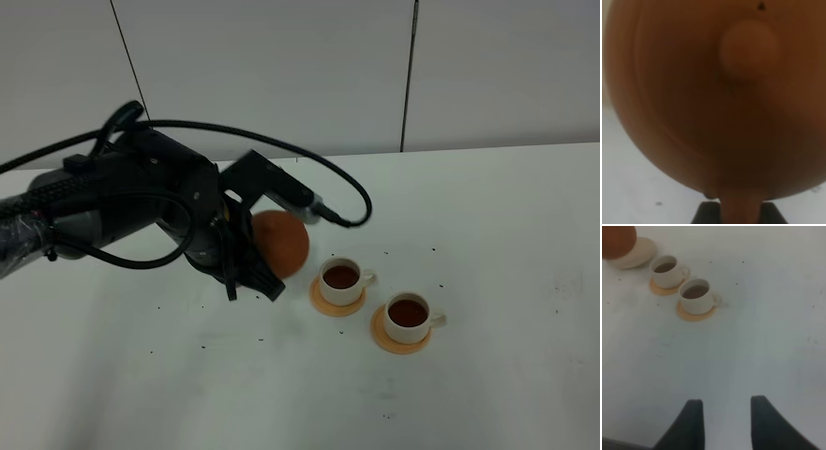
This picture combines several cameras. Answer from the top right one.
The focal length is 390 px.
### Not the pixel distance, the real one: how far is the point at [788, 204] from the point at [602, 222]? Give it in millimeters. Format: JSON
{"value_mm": 118}

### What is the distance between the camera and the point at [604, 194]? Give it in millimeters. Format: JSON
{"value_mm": 253}

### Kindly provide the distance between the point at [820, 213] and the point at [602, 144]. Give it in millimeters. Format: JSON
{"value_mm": 139}

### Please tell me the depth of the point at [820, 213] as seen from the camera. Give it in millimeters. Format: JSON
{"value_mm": 230}

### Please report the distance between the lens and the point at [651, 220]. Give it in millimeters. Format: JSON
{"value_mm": 249}

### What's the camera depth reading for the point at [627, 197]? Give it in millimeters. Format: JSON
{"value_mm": 251}

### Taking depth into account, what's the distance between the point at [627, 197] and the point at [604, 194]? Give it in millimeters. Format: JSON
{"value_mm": 15}

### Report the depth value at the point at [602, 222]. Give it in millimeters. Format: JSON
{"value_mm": 256}

